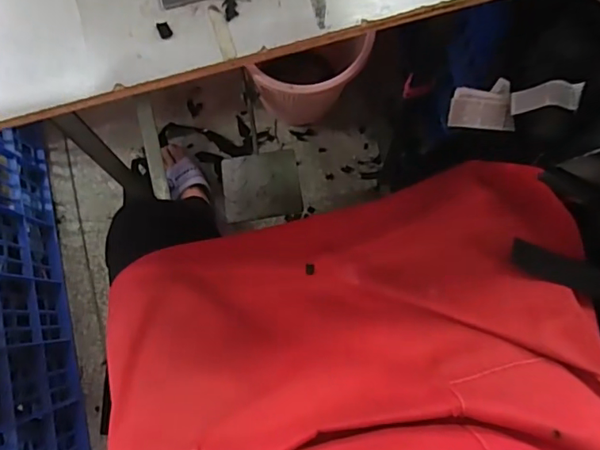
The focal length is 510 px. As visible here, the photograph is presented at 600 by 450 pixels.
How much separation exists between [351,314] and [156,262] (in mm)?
197

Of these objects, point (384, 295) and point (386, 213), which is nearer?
point (384, 295)

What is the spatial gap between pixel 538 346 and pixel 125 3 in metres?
0.413

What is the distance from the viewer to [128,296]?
481mm

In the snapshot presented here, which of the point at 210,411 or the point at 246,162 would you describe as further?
the point at 246,162

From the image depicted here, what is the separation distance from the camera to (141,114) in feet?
3.065

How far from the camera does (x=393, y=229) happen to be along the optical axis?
1.737 ft

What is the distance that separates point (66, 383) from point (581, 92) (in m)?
0.945

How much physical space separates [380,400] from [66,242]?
0.845m

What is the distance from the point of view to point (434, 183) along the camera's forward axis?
21.16 inches

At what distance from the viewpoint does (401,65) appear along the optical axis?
2.772 ft

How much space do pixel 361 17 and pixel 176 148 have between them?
0.730m

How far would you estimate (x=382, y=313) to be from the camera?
0.482 m

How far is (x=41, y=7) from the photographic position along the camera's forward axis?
0.349 m

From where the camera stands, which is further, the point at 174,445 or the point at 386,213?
the point at 386,213

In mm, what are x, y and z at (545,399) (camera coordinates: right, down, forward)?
(183, 132, 396)

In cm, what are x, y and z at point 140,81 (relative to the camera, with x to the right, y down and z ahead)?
(-10.9, -9.8, 33.9)

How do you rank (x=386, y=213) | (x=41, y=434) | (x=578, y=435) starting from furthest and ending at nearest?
(x=41, y=434)
(x=386, y=213)
(x=578, y=435)

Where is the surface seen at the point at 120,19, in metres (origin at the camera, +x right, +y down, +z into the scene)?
(-0.126, -0.143, 0.348)

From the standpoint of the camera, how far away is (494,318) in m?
0.447

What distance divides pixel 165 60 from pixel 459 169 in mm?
311

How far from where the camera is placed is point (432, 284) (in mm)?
482

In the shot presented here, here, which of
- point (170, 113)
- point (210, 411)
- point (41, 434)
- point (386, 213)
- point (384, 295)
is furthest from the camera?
point (170, 113)
